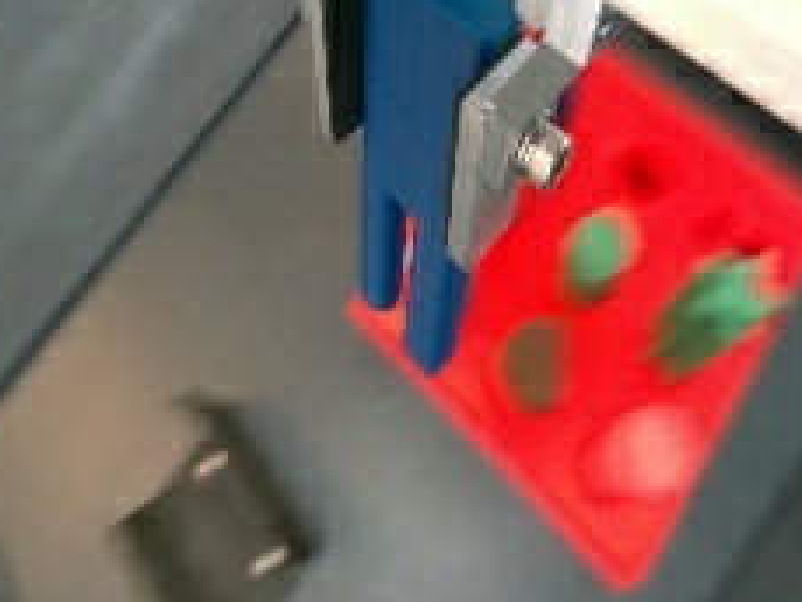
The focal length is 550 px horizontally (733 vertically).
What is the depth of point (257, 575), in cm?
41.6
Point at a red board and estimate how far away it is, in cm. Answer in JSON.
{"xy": [695, 190], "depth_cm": 37.6}
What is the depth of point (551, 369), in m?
0.320
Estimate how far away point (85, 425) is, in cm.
47.9
